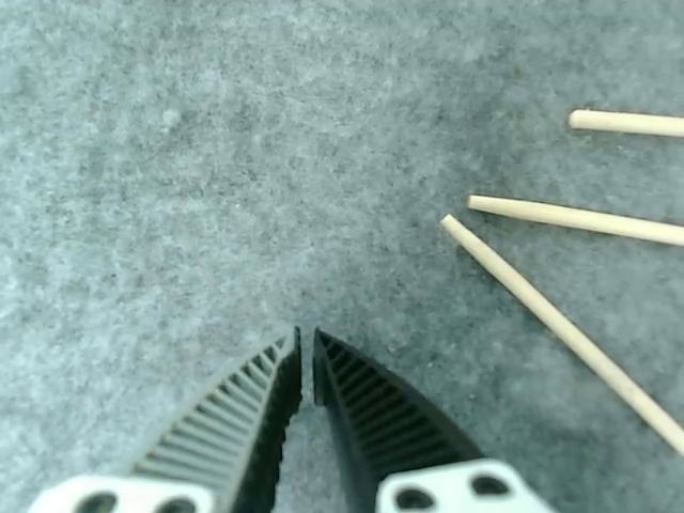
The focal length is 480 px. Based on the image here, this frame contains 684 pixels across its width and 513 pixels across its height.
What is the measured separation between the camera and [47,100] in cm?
13.2

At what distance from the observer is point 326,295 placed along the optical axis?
13.1cm

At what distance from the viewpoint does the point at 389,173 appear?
134mm

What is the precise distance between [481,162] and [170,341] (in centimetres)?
9.7

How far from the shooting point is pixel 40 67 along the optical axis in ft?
0.435

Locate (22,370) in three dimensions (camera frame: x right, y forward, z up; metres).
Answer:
(-0.079, 0.125, -0.031)

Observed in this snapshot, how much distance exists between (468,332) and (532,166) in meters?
0.050

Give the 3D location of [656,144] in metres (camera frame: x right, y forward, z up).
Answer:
(0.091, 0.137, 0.030)

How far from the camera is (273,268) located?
0.131 m

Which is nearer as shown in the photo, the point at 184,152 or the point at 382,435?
the point at 382,435

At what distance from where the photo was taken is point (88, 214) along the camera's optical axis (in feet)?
0.426

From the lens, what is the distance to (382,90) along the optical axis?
13.6cm

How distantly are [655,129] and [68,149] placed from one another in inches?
6.29

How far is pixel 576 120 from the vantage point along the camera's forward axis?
135mm

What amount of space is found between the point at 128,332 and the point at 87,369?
0.013m

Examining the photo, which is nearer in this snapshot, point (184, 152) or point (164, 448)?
point (164, 448)

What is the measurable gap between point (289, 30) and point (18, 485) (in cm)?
13.8

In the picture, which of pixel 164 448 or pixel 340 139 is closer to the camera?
pixel 164 448

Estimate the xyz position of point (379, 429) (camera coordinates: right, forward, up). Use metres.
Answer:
(0.009, 0.089, -0.032)

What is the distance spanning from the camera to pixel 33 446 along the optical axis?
0.397ft
